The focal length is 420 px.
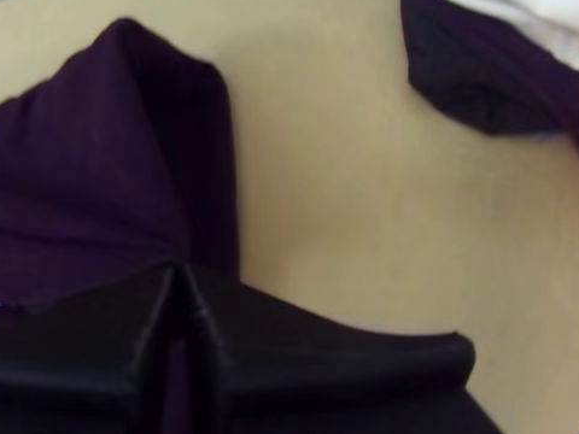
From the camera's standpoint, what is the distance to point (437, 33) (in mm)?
215

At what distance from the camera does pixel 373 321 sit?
0.703ft

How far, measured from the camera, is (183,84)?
218 mm

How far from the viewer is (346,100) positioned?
246 millimetres

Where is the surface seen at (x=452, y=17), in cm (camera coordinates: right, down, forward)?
(9.9, -10.6, 20.3)

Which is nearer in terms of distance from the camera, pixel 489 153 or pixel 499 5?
pixel 499 5

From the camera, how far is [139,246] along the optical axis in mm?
197

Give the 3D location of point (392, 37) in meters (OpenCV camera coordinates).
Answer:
(0.076, -0.117, 0.258)

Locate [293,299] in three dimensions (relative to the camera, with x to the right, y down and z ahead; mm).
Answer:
(3, 43, 217)

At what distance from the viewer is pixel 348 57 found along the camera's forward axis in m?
0.25

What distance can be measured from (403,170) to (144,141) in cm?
14.5

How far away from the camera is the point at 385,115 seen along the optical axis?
0.24 metres

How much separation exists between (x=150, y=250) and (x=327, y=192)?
10.1 centimetres

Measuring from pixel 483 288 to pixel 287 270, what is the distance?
11.4 centimetres

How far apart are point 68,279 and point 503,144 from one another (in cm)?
27.1

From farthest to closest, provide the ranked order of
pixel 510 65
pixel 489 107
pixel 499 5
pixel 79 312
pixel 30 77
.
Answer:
pixel 30 77, pixel 489 107, pixel 510 65, pixel 499 5, pixel 79 312

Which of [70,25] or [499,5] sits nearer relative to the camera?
[499,5]

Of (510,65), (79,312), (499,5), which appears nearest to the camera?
(79,312)

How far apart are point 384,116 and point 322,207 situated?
69 mm

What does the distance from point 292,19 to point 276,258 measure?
16.0cm

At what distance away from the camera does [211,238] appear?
20.8 centimetres

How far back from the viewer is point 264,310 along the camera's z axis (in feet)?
0.21
